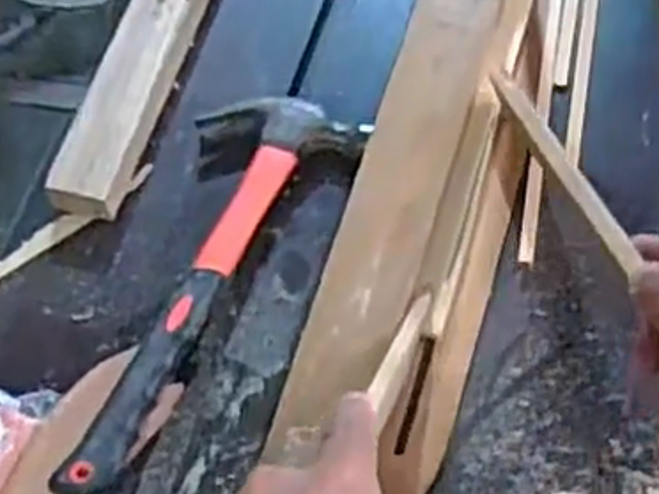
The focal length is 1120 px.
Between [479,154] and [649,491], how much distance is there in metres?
0.219

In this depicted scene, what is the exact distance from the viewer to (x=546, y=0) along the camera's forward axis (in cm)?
72.6

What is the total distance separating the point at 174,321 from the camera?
0.589 m

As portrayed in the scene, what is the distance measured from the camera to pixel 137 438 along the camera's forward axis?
571 mm

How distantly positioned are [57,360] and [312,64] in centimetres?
24.2

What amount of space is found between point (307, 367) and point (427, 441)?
0.077 m

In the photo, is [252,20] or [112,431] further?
[252,20]

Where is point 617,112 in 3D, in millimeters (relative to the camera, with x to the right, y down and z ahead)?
(176, -82, 682)

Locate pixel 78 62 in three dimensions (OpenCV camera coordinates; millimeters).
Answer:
(-159, -116, 738)

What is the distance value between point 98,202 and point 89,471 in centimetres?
16.8

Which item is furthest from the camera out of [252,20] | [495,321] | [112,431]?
[252,20]

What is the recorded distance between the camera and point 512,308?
620 millimetres

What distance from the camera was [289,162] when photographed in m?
0.651

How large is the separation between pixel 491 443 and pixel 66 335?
240 mm

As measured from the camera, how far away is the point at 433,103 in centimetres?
64.2

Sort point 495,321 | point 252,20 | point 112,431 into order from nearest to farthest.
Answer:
point 112,431 → point 495,321 → point 252,20

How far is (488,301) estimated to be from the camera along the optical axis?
2.042 ft

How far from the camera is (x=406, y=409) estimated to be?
1.949 ft

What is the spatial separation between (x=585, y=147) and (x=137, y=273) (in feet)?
0.897

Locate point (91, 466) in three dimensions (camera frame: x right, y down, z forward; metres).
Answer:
(-0.116, 0.107, 0.549)

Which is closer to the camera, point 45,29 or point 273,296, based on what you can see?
point 273,296

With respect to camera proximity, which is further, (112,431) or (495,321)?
(495,321)

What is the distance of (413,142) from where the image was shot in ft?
2.072
